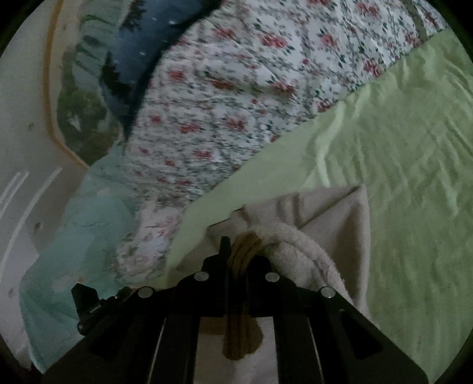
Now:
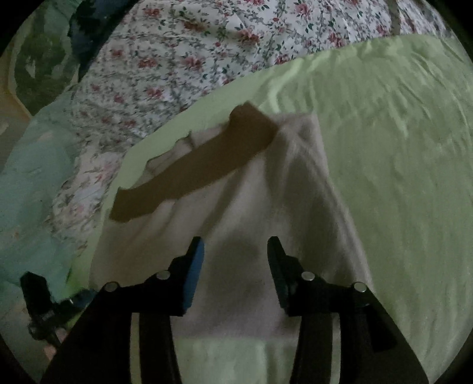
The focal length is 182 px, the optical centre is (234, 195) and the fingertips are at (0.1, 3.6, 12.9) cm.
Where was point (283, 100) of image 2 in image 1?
[331, 166]
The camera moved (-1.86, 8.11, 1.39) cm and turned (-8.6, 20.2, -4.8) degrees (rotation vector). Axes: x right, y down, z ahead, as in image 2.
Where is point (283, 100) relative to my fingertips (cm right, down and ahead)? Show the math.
In image 1: (331, 166)
Lens distortion: too large to triangulate
Depth ≈ 25.8 cm
Right of the camera ≈ 7.9 cm
Down from the camera ≈ -15.4 cm
From the fingertips = (right, down, depth) - fingertips = (7.9, -15.4, 25.8) - (0.1, 3.6, 12.9) = (7.8, -19.0, 12.9) cm
Would the fingertips close on that exact spot? no
